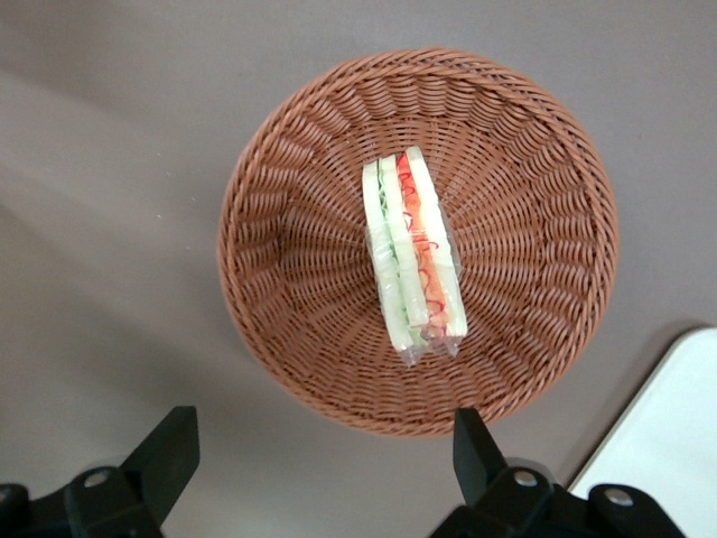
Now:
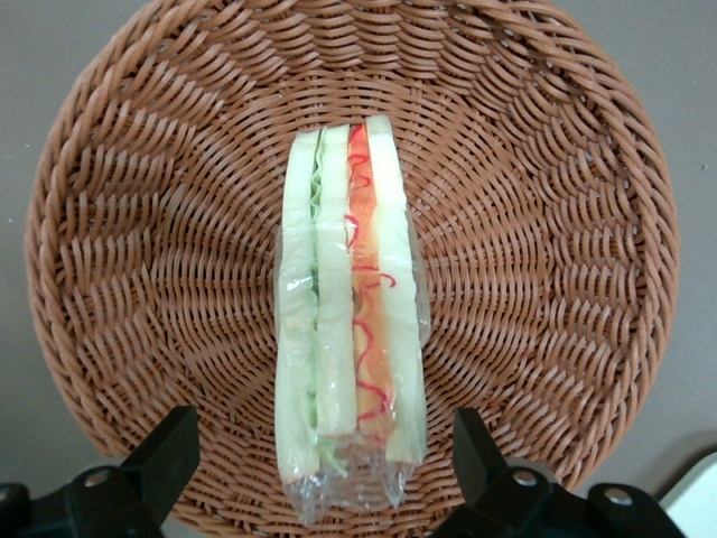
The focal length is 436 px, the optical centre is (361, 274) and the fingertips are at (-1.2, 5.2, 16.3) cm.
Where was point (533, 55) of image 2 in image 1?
[501, 97]
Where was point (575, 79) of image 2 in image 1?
[529, 109]
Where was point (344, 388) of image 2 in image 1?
[420, 302]
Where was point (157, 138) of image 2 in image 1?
[279, 182]
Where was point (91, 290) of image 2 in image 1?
[253, 281]
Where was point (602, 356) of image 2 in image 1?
[579, 275]
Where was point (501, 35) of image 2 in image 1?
[480, 88]
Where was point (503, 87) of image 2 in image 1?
[488, 115]
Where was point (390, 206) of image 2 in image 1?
[428, 203]
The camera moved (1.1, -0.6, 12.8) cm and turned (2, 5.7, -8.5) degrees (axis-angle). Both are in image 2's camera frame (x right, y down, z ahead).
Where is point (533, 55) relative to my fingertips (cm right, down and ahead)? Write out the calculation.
Match in image 1: (501, 97)
Lens distortion: small
Corrected for the turn = (501, 97) rotated by (-2, -5.7, 8.5) degrees = (475, 138)
Shift in y = 138 − 55 = 83 px
Pixels from centre = 138 − 274 = -136 px
Depth = (focal length × move down − pixels from centre × move ahead) / shift = (436 × (-0.6) − (-136) × 12.8) / 83 = (-261.6 − (-1740.8)) / 83 = 1479.2 / 83 = 17.8 cm
Right of the camera = (x − centre x) × depth / focal length = (533 − 361) × 17.8 / 436 = 7.0 cm
Down from the camera = (y − centre y) × depth / focal length = (55 − 274) × 17.8 / 436 = -8.9 cm
From the fingertips = (right, down, depth) − fingertips = (7.0, -8.9, 17.8) − (-1.2, 5.2, 16.3) = (8.2, -14.1, 1.5) cm
Between the fingers? no
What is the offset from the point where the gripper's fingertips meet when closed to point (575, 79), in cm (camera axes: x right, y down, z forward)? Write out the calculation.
Match in image 1: (529, 109)
Lens distortion: small
Corrected for the turn = (529, 109) rotated by (-2, -5.7, 8.5) degrees = (500, 154)
Shift in x = 500 − 575 = -75 px
Pixels from centre = 500 − 361 = 139 px
Depth = (focal length × move right − pixels from centre × move ahead) / shift = (436 × 1.1 − 139 × 12.8) / (-75) = (479.6 − 1779.2) / (-75) = -1299.6 / (-75) = 17.3 cm
Right of the camera ≈ 8.6 cm
Down from the camera ≈ -7.9 cm
From the fingertips = (right, down, depth) − fingertips = (8.6, -7.9, 17.3) − (-1.2, 5.2, 16.3) = (9.8, -13.1, 1.0) cm
Between the fingers? no
